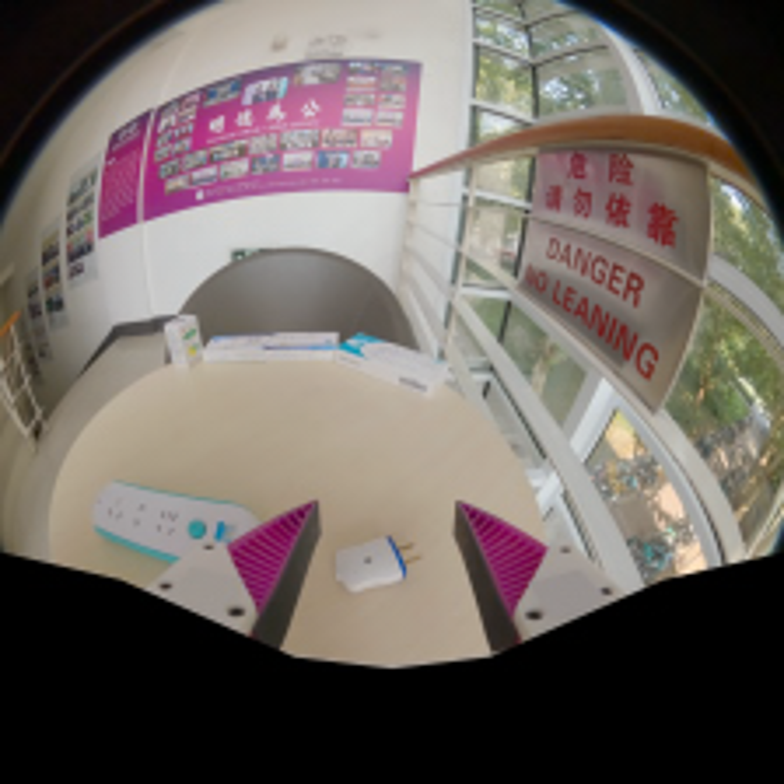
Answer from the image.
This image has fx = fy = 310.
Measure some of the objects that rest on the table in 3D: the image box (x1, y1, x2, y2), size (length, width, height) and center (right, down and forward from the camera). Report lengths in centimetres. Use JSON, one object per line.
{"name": "white power adapter", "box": [336, 536, 420, 592], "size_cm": [5.6, 3.7, 1.8], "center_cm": [-1.4, 13.1, 20.5]}

